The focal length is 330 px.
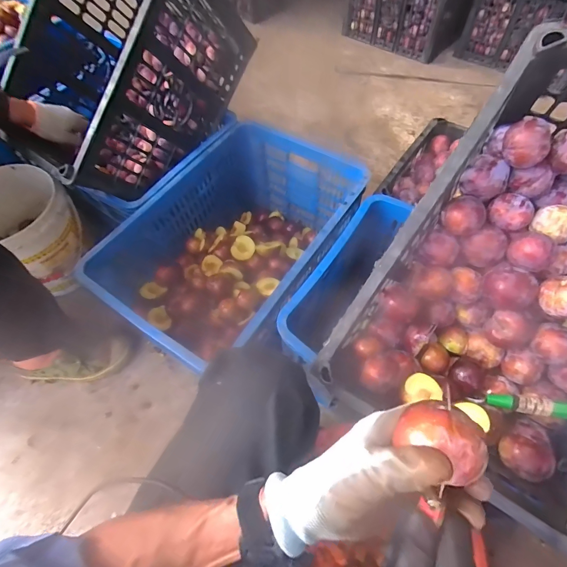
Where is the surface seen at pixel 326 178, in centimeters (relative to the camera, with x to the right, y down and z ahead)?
(10.4, -25.7, 81.2)

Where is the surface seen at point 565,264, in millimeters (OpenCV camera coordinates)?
(402, -27, 474)

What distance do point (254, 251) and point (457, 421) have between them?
639 millimetres

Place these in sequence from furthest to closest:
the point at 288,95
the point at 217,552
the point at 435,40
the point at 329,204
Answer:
1. the point at 435,40
2. the point at 288,95
3. the point at 329,204
4. the point at 217,552

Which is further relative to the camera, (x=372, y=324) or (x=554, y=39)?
(x=372, y=324)

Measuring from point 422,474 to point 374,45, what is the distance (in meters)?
2.131

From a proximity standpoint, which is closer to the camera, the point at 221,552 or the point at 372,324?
the point at 221,552

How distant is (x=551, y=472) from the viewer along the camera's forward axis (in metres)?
0.418

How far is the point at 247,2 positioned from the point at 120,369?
2283mm

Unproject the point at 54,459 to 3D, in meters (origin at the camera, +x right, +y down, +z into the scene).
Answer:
(-0.544, 0.417, 0.789)

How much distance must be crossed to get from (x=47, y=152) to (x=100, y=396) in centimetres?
60.8

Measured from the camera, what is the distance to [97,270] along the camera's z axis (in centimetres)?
68.0

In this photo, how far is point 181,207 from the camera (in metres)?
0.798

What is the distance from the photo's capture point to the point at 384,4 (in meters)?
1.622

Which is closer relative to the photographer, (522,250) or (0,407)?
(522,250)

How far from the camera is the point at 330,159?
750 millimetres

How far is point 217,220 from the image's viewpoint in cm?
95.2

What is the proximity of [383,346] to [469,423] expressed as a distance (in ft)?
0.979

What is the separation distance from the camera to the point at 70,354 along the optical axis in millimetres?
798

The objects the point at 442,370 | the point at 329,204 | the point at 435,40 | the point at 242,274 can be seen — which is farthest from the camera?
the point at 435,40

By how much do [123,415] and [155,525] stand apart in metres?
0.610

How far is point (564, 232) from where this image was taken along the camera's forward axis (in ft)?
1.504

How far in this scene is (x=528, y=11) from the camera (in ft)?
4.485
